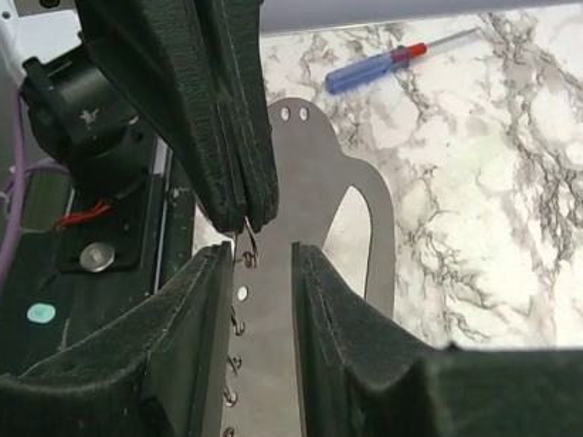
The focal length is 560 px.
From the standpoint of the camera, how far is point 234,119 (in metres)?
0.130

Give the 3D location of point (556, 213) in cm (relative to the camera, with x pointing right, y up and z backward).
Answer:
(22.0, 0.5, -46.3)

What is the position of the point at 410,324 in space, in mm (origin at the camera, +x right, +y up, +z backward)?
(86, -76, -411)

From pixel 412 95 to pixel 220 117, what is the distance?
0.477m

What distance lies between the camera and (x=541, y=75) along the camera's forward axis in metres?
0.576

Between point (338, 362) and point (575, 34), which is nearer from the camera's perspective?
point (338, 362)

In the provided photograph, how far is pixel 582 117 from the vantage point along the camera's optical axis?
532 mm

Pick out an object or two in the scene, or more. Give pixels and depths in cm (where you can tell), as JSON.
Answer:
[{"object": "red-and-blue screwdriver", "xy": [397, 63], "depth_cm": 59.8}, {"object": "thin chain", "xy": [234, 365]}, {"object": "marble table", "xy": [561, 153], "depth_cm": 50.5}, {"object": "grey plate", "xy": [319, 168]}]

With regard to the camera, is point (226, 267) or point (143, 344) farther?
point (226, 267)

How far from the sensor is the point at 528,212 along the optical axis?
46.6 centimetres

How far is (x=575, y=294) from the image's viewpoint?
16.30 inches

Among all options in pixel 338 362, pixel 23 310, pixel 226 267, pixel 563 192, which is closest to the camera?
pixel 338 362

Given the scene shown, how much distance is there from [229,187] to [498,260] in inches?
13.94

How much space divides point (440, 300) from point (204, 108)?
1.091 feet

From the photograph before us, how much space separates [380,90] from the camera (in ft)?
1.914

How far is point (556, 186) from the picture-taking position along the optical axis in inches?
18.91

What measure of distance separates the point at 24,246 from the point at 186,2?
426 mm

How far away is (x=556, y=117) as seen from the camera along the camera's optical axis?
535mm
